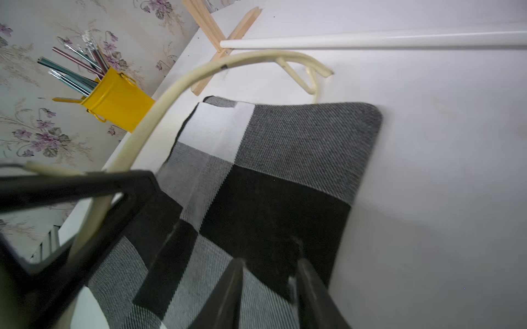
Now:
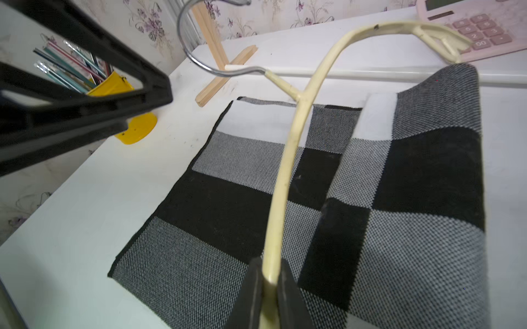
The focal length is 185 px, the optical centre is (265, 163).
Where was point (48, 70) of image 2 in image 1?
[59, 76]
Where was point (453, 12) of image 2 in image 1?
out of view
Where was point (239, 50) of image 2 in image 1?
[241, 17]
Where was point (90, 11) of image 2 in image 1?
[95, 2]
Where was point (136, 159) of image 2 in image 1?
[143, 154]
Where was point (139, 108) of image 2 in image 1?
moved
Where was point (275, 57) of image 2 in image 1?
[277, 21]
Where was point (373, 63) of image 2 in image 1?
[402, 17]
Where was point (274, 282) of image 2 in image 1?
moved
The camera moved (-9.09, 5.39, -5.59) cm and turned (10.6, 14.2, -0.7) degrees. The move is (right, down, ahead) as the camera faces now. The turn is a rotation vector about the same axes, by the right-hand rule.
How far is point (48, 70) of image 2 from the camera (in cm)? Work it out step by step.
In image 1: (59, 76)
Lens distortion: small, but non-square pixels can throw off triangulation
Estimated depth ~ 32.8 cm
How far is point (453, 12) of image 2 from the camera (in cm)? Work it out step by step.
In image 1: out of view, so can't triangulate
Estimated depth ~ 29.3 cm
